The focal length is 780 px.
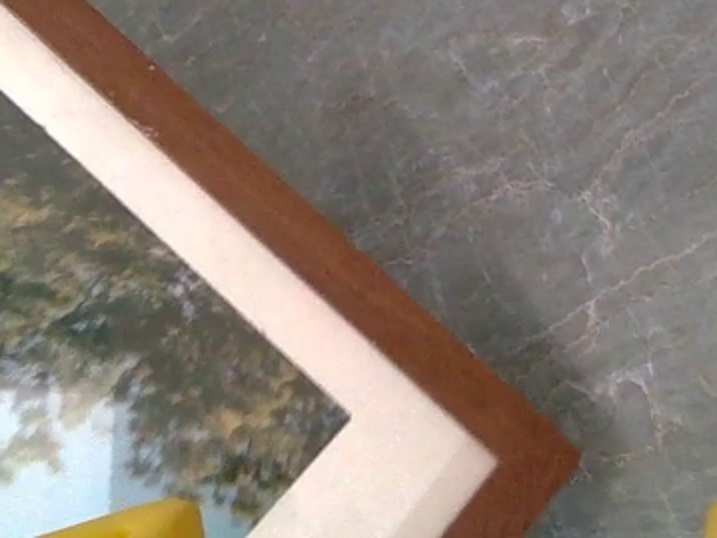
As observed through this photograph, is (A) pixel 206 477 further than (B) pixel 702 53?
No

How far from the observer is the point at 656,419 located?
278 mm

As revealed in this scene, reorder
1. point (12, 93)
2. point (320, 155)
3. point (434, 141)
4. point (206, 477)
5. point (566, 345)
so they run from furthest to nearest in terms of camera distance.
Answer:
point (320, 155)
point (434, 141)
point (566, 345)
point (12, 93)
point (206, 477)

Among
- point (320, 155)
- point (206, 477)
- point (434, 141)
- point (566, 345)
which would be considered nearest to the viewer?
point (206, 477)

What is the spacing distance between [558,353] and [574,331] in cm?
1.1

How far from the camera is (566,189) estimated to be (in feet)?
1.012

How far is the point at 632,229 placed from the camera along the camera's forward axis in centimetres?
29.1

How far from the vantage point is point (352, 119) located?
0.377 metres

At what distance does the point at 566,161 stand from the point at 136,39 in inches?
11.42

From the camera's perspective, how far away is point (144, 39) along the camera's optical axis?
0.475 meters

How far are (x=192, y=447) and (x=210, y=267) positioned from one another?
0.058 m

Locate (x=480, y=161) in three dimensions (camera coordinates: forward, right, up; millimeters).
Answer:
(333, 53, 47)

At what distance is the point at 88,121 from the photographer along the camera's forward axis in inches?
10.79

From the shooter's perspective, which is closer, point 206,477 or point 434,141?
point 206,477

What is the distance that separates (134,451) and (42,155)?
10.3cm

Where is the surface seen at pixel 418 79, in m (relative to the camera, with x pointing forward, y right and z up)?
(0.358, 0.028, 0.088)

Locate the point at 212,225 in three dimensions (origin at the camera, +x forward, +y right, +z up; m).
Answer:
(0.267, -0.048, 0.015)

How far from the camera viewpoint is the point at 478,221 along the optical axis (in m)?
0.330

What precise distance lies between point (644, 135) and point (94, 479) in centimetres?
22.7

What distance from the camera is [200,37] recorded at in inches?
17.59

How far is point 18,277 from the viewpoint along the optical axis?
26.6 centimetres

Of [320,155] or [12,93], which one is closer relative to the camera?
[12,93]

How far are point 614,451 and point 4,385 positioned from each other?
0.209 metres
